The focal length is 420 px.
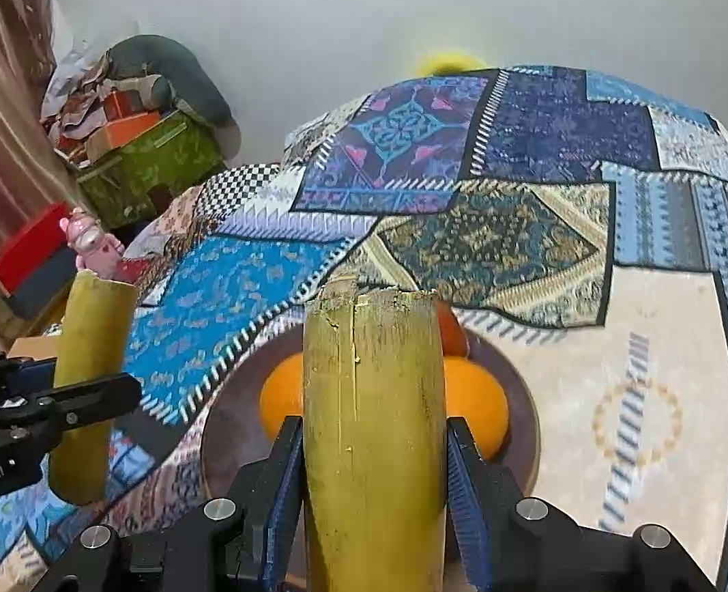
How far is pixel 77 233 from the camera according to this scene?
32.44 inches

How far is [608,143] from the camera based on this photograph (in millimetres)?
386

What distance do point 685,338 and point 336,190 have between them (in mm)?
403

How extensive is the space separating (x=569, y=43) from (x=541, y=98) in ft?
2.671

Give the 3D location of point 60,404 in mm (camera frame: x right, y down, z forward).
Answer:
(-121, 40, 131)

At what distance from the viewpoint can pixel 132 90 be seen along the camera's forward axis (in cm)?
129.9

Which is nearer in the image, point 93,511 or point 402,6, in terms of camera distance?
point 93,511

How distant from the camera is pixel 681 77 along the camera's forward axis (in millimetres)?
888

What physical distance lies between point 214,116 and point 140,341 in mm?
1371

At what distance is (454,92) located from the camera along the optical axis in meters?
0.510

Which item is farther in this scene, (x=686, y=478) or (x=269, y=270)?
(x=269, y=270)

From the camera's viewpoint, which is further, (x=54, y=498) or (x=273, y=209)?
(x=273, y=209)

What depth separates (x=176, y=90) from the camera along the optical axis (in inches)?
53.47

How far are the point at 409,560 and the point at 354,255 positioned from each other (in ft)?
1.097

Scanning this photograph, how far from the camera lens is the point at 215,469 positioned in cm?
21.7

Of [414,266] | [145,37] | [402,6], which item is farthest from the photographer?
[145,37]

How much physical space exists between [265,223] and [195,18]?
1336 mm

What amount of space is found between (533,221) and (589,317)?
12.0 cm

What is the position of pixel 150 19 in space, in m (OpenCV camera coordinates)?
(-0.867, -1.149, 1.289)

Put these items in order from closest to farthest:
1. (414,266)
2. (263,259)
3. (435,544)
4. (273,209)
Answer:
(435,544) → (414,266) → (263,259) → (273,209)

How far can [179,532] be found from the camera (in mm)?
65

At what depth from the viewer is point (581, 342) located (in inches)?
9.88

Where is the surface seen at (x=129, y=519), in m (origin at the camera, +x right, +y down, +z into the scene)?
(-0.150, 0.139, 0.210)
